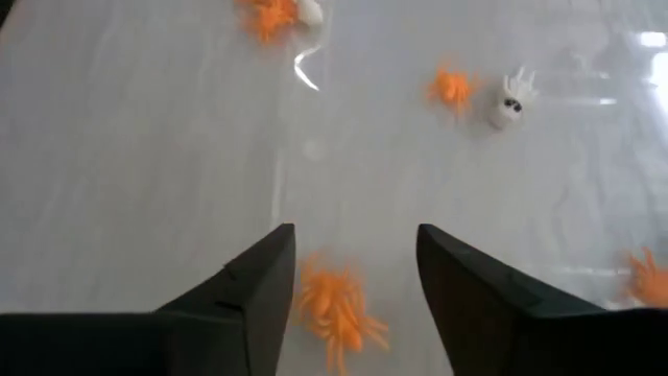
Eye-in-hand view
How far left or right should I steer the arm to line up with the orange spider at x=451, y=88? Give it in inches.
=> Right by 2.0 inches
The orange spider at x=451, y=88: how far in front of the fingers, along the direction the hand points? Give it in inches.
=> 3.3 inches
What up/down adjustment of the end effector, in its own frame, centers it on the orange spider at x=451, y=88? Give it in inches.
=> Up by 1.6 inches
